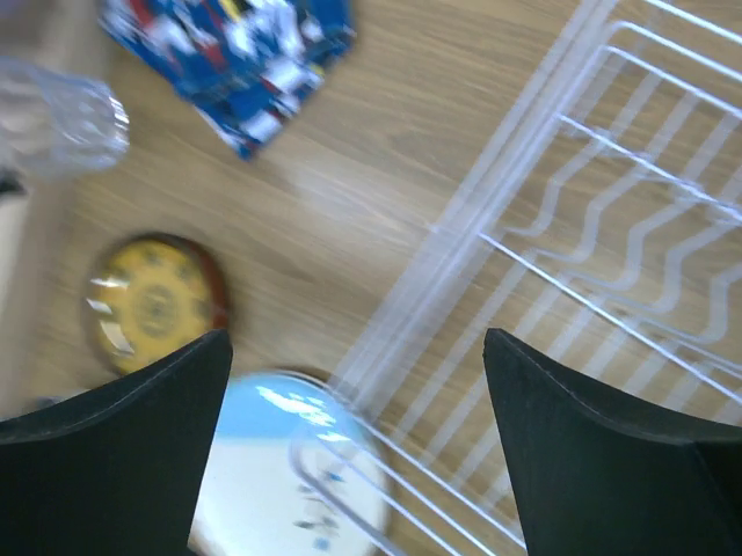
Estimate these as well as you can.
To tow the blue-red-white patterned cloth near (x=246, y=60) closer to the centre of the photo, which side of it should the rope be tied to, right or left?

right

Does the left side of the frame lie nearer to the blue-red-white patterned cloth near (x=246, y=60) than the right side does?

yes

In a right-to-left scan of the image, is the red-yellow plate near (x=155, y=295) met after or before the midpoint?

after

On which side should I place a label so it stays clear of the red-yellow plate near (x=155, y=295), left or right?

right

